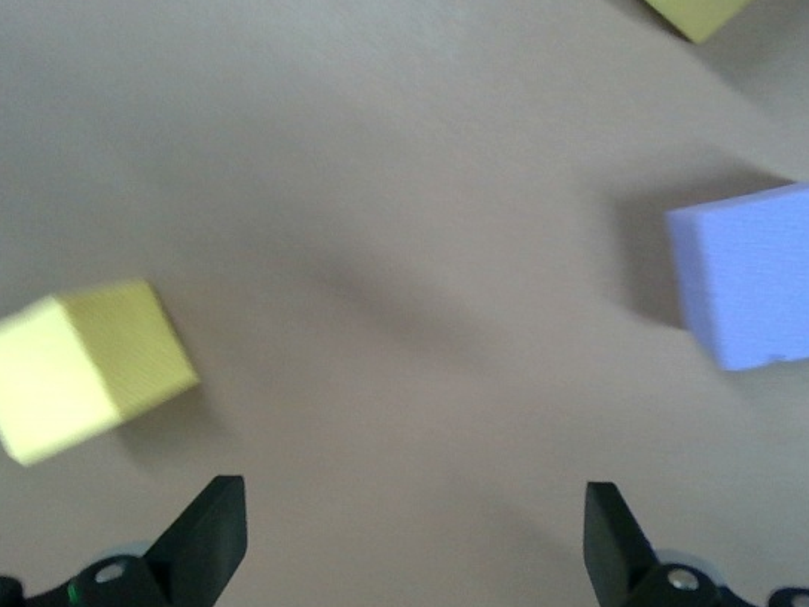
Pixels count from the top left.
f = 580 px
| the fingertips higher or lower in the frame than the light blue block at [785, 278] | lower |
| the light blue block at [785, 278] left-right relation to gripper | right |
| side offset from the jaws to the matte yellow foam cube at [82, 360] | left: 15 cm |
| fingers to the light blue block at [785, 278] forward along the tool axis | 4 cm |
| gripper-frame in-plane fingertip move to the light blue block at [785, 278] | right: 13 cm, up: 6 cm |
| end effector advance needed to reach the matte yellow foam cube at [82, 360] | 9 cm |
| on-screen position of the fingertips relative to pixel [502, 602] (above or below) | above |
